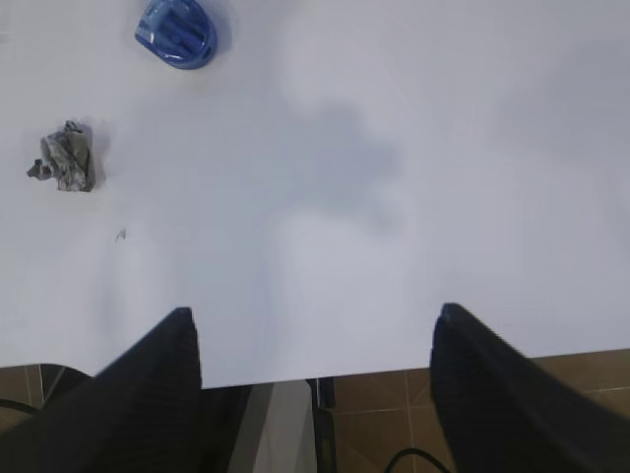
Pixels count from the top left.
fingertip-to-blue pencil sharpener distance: 206 mm
